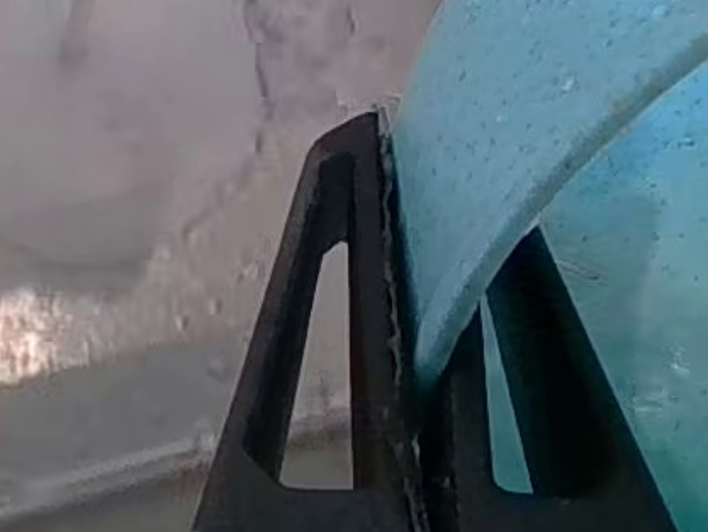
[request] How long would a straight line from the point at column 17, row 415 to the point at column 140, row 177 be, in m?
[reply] My estimate is 0.110 meters.
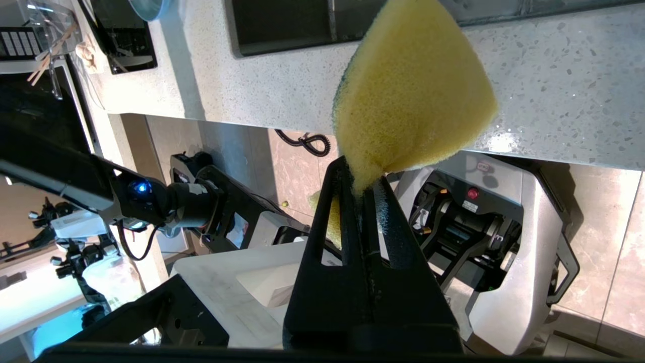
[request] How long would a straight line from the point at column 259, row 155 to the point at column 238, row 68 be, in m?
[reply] My estimate is 1.560 meters.
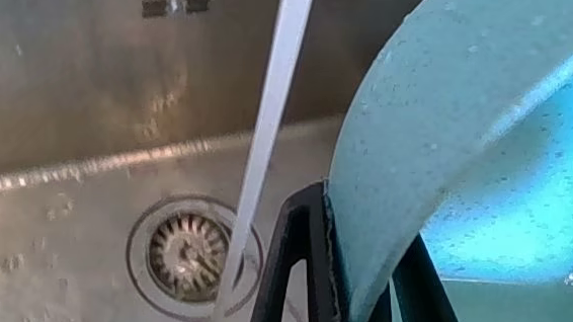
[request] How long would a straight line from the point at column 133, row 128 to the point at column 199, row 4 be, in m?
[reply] My estimate is 0.138 meters.
